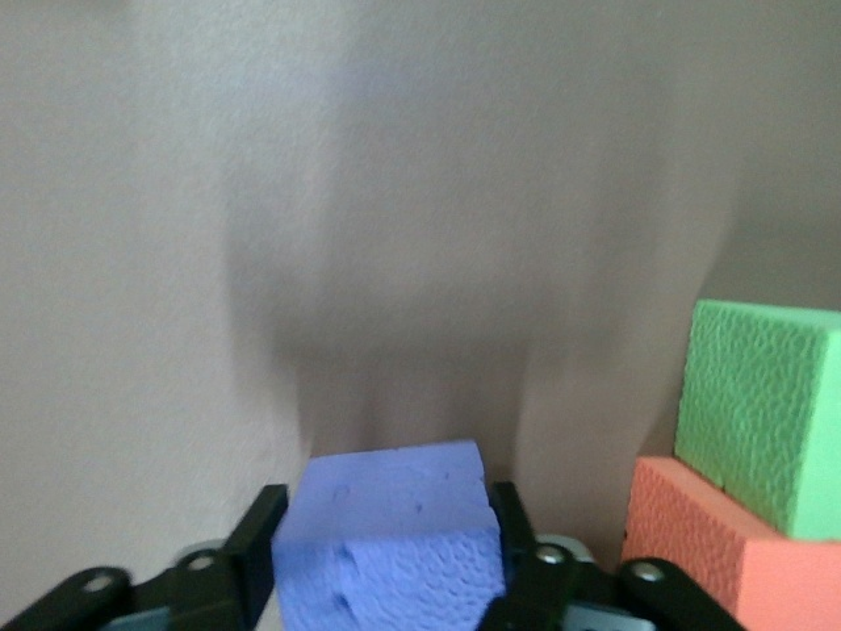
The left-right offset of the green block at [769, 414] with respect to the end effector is 11.2cm right.
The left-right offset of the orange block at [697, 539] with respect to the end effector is 9.5cm right.
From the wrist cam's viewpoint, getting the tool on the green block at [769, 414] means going up.
